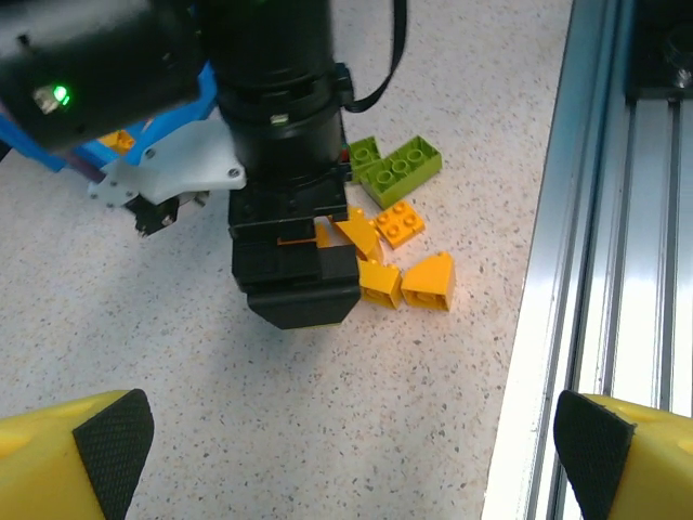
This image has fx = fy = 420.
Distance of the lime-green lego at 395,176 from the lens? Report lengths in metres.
Maybe 0.359 m.

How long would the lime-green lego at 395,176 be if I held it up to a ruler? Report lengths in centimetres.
Best guess, 6.8 cm.

